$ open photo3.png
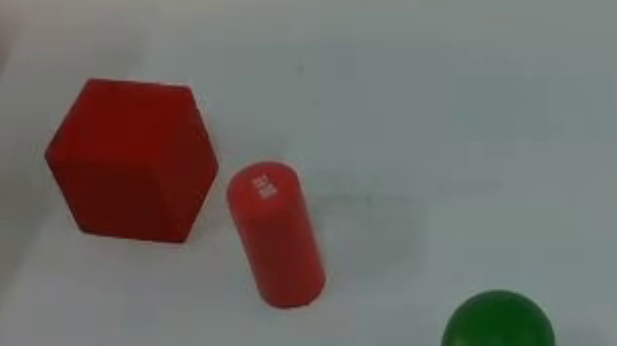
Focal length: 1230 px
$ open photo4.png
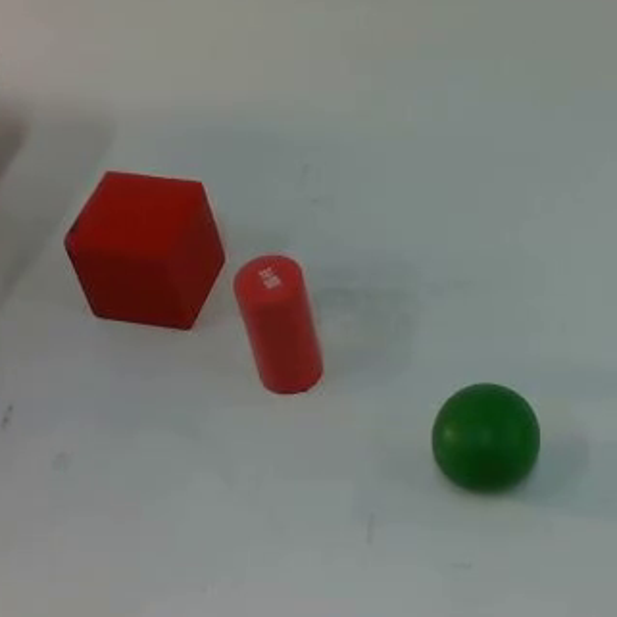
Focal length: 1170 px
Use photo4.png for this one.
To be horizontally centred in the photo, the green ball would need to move left.
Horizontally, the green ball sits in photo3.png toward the right.
